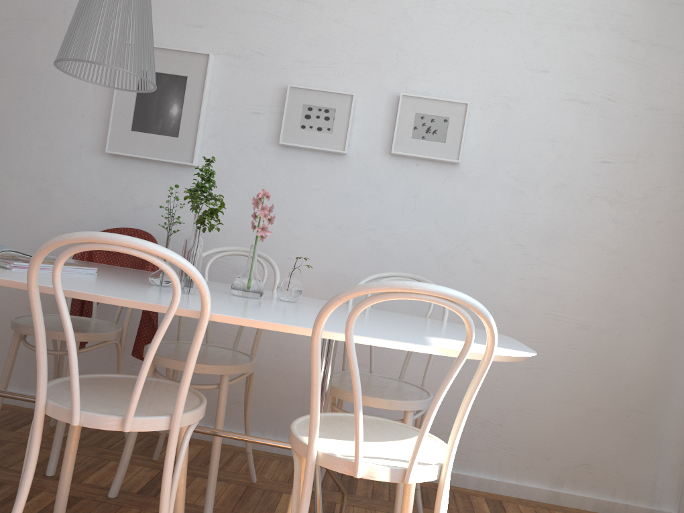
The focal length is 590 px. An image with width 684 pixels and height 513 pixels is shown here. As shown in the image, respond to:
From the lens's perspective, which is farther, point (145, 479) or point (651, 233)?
point (651, 233)

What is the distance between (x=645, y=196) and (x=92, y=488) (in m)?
2.53

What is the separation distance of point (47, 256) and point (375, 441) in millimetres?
1452

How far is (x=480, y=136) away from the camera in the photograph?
8.84 ft

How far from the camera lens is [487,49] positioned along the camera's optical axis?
8.86 feet

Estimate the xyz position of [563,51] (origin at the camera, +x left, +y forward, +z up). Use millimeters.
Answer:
(-991, 2673, 914)

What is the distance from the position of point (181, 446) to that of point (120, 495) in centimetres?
85

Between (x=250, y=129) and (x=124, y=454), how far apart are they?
1.51m

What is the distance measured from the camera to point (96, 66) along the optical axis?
2.84 metres

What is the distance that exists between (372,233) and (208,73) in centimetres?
105

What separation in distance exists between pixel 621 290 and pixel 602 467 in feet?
2.61

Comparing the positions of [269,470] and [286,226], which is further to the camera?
[286,226]

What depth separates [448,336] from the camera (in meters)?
1.63

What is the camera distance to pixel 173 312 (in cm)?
129

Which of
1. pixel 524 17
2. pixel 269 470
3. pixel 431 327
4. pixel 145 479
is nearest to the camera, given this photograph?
pixel 431 327

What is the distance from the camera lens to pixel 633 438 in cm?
263

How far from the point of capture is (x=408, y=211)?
2717mm

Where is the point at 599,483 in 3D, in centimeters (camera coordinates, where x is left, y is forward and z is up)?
(-115, 264, -101)

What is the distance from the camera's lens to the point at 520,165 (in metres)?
2.68

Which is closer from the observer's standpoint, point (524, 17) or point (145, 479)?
point (145, 479)

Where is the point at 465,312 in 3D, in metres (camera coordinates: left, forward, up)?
(-0.25, 1.19, -0.11)

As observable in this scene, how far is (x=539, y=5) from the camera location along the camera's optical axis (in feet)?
8.81

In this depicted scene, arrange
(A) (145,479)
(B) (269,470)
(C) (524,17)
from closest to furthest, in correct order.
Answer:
1. (A) (145,479)
2. (B) (269,470)
3. (C) (524,17)
